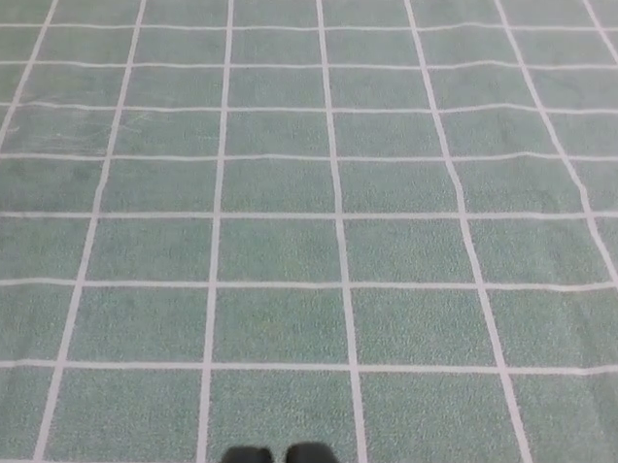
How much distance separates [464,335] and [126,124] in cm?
18.2

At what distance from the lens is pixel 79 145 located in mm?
379

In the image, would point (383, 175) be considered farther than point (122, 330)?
Yes

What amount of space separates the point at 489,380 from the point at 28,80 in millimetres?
263

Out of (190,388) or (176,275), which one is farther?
(176,275)

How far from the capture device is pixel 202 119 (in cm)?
39.7

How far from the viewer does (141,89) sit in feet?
1.366

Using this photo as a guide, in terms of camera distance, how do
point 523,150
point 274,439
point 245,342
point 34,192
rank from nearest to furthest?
point 274,439 < point 245,342 < point 34,192 < point 523,150

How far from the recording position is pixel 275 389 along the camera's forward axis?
276 millimetres

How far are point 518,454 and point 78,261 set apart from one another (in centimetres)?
16.7

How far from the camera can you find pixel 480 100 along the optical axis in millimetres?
416

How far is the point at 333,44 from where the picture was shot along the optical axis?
1.495 ft

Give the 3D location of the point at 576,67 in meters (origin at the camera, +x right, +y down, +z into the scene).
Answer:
(0.127, -0.078, 0.440)

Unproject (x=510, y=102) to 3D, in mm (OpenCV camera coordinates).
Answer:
(91, -58, 415)

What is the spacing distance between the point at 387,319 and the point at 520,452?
0.211ft

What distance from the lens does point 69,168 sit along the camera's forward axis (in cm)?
36.4

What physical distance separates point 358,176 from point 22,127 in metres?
0.150

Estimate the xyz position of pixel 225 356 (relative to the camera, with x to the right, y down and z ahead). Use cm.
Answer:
(-2.7, 4.1, 28.7)

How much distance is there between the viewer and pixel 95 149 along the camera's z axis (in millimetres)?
375

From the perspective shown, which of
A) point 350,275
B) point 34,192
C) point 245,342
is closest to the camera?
point 245,342

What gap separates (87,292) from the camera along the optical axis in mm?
307

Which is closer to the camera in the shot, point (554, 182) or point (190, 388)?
point (190, 388)

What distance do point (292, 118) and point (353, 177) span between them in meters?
0.051
